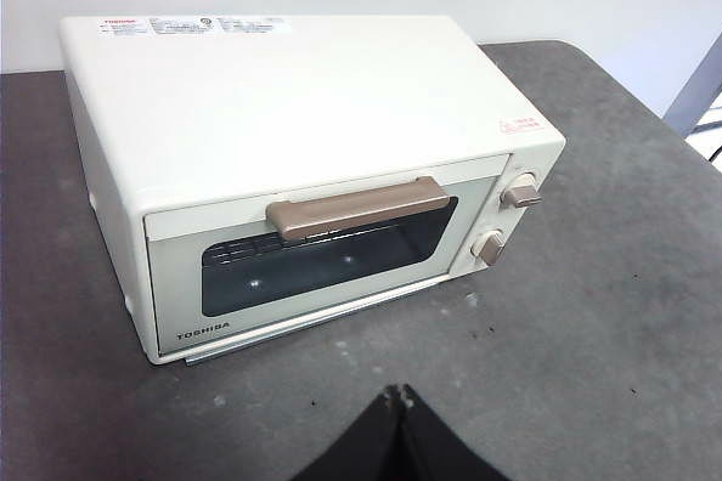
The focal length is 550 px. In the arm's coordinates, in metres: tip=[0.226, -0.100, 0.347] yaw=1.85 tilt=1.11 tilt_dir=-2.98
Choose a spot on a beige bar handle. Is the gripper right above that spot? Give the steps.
Beige bar handle: pixel (300, 219)
Where the gripper would land: below the picture
Error right in the picture ≈ -0.035 m
Error up in the picture ≈ 0.219 m
Picture right, in the arm's axes = (cos(yaw), sin(yaw)) = (cos(1.85), sin(1.85)) = (-0.276, 0.961)
Picture up, in the arm's axes = (-sin(yaw), cos(yaw)) = (-0.961, -0.276)
Move = error right * picture right + error up * picture up = -0.035 * (-0.276, 0.961) + 0.219 * (-0.961, -0.276) = (-0.201, -0.094) m
Goal = tip + move = (0.226, -0.100) + (-0.201, -0.094) = (0.025, -0.194) m
Distance to move = sqrt((-0.201)^2 + (-0.094)^2) = 0.222 m
Lined up (within 0.02 m)? 0.222 >= 0.02, so no
